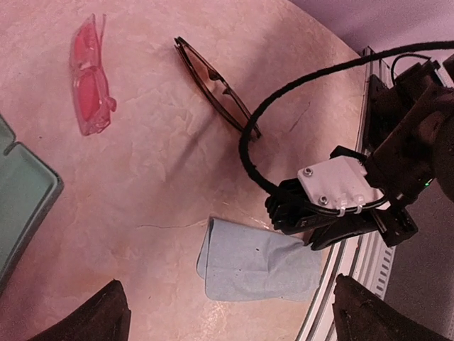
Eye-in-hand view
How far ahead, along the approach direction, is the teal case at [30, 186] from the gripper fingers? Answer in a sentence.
The along-axis distance from the fingertips to the teal case at [30, 186] works out to 8.9 centimeters.
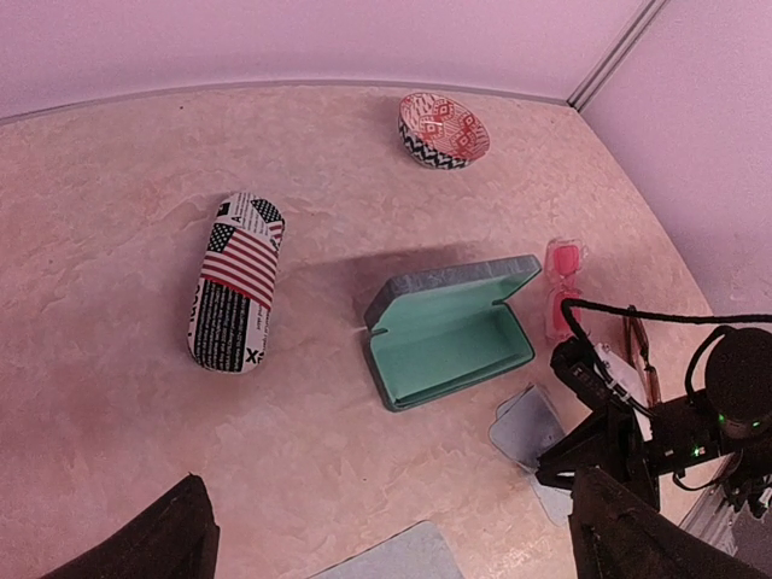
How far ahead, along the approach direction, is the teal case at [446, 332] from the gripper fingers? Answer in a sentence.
The along-axis distance from the fingertips to the teal case at [446, 332] works out to 27.1 centimeters.
